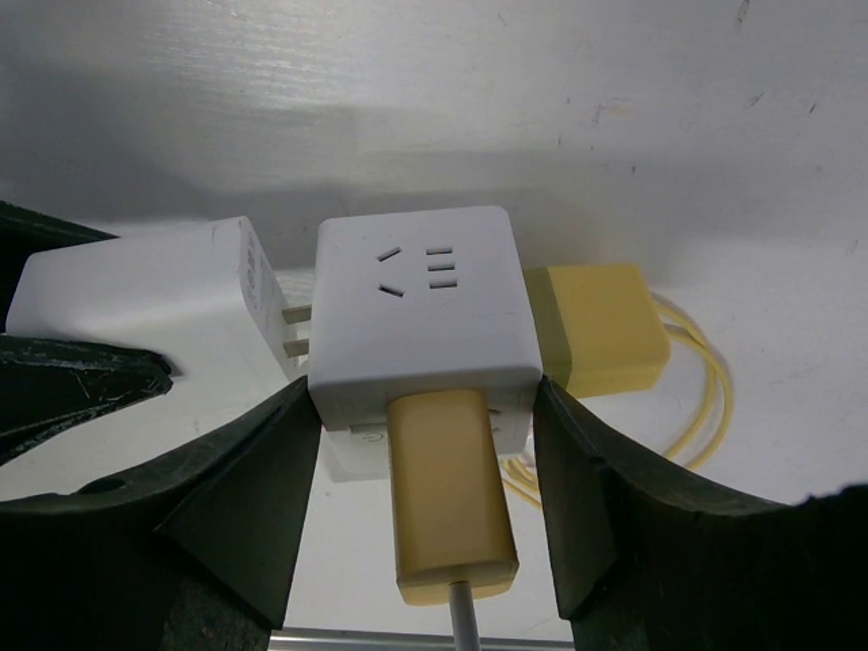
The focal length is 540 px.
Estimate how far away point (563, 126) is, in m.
0.178
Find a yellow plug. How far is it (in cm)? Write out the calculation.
Position in the image: (453, 532)
Edges: (432, 394), (459, 583)
Apparent size = sqrt((459 - 432)^2 + (583 - 394)^2) = 191 px
True size: about 4.4 cm
Depth = focal length * true size / apparent size = 540 * 4.4 / 191 = 12.4 cm
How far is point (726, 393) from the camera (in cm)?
24.1
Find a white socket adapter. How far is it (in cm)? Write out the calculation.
Position in the image: (423, 305)
Edges: (309, 352), (535, 333)
Apparent size = sqrt((535 - 309)^2 + (352 - 333)^2) = 227 px
True size: about 5.7 cm
Depth = focal length * true size / apparent size = 540 * 5.7 / 227 = 13.6 cm
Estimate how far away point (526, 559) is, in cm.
30.9
